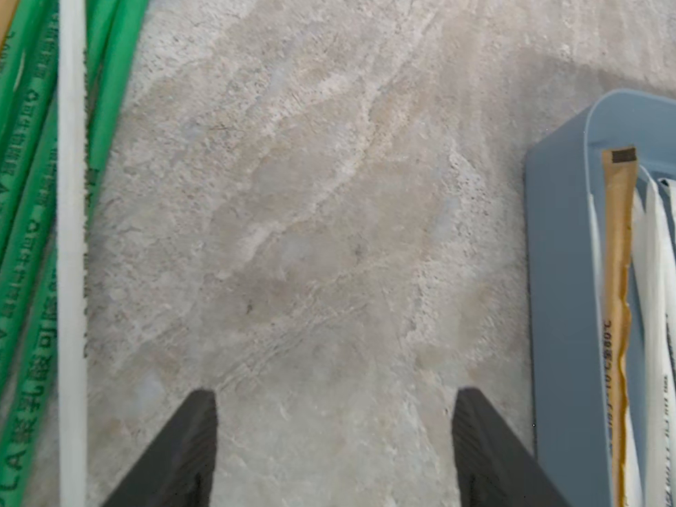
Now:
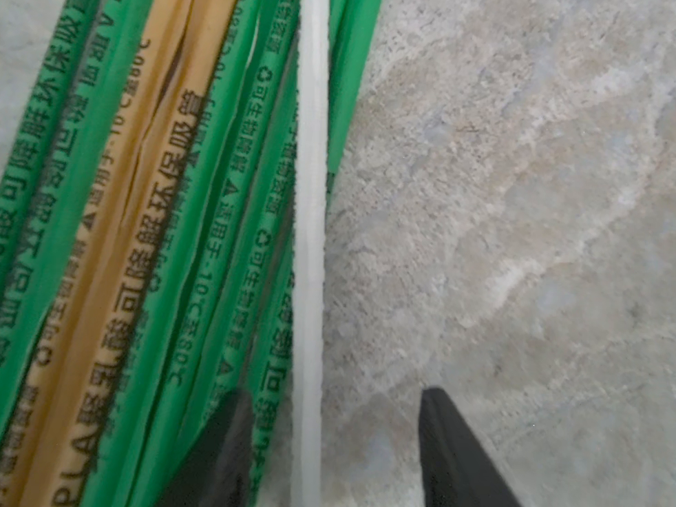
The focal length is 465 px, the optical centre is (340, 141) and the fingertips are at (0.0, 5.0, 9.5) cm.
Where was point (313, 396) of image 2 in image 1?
[73, 344]
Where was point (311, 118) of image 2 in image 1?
[68, 128]
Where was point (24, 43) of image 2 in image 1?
out of view
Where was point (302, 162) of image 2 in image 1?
[61, 163]
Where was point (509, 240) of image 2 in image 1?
[255, 209]
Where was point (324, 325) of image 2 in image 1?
[89, 289]
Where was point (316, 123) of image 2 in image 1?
[73, 132]
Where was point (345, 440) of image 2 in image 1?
[118, 383]
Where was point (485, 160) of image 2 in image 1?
[234, 149]
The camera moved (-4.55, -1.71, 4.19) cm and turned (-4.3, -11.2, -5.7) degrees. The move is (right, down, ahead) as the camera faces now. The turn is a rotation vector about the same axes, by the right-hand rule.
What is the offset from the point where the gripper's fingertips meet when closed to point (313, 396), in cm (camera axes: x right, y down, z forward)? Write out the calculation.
Same point in image 1: (73, 344)
Lens distortion: small
Corrected for the turn = (73, 344) rotated by (4.3, 11.2, 5.7) degrees = (173, 268)
Parallax in x = 173 - 313 = -140 px
Pixels from centre = 173 - 340 = -167 px
Depth = (focal length * move right - pixels from centre * move ahead) / parallax = (465 * (-4.55) - (-167) * 4.19) / (-140) = (-2115.75 - (-699.73)) / (-140) = -1416.02 / (-140) = 10.1 cm
Right of the camera ≈ -0.6 cm
Down from the camera ≈ 5.2 cm
Offset = (right, down, depth) - fingertips = (-0.6, 5.2, 10.1) - (0.0, 5.0, 9.5) = (-0.6, 0.2, 0.6) cm
Would closing now pinch that exact spot? yes
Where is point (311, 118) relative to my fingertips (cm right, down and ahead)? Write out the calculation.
Same point in image 1: (68, 128)
Lens distortion: small
Corrected for the turn = (68, 128) rotated by (4.3, 11.2, 5.7) degrees = (181, 75)
Parallax in x = 181 - 311 = -130 px
Pixels from centre = 181 - 340 = -159 px
Depth = (focal length * move right - pixels from centre * move ahead) / parallax = (465 * (-4.55) - (-159) * 4.19) / (-130) = (-2115.75 - (-666.21)) / (-130) = -1449.54 / (-130) = 11.2 cm
Right of the camera = (x - centre x) * depth / focal length = (311 - 340) * 11.2 / 465 = -0.7 cm
Down from the camera = (y - centre y) * depth / focal length = (118 - 141) * 11.2 / 465 = -0.6 cm
Offset = (right, down, depth) - fingertips = (-0.7, -0.6, 11.2) - (0.0, 5.0, 9.5) = (-0.7, -5.6, 1.7) cm
Would closing now pinch that exact spot? no
